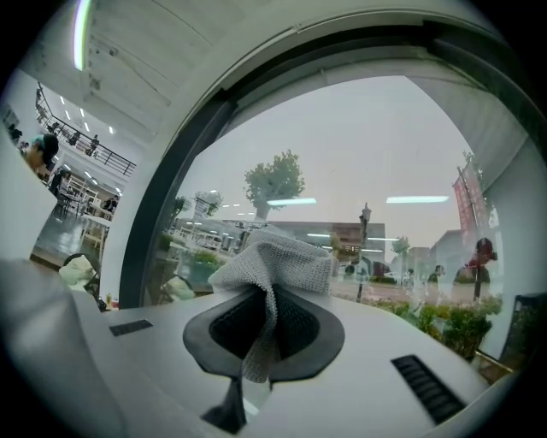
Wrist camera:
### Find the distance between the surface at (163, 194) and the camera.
59.1 cm

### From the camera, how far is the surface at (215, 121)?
82.1 cm

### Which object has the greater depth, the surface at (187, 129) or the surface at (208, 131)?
the surface at (208, 131)

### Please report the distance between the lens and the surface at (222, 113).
85.8 cm

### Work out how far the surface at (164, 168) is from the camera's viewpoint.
58.3 cm

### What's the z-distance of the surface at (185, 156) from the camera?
67.3 cm

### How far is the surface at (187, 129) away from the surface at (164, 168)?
32.5 cm

